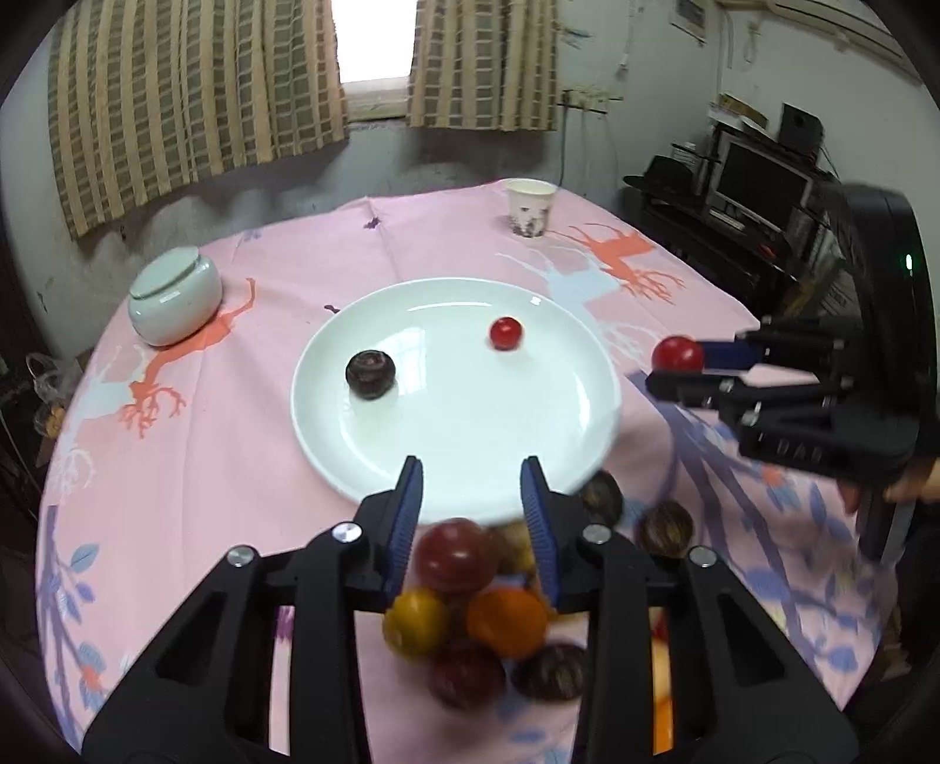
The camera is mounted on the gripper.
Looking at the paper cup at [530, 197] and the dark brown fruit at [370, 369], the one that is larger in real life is the paper cup.
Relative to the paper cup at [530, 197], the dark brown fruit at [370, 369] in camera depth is closer.
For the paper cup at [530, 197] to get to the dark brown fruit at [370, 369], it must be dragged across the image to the left.
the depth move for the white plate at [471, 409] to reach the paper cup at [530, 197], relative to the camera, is farther
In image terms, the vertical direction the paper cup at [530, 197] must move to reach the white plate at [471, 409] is down.
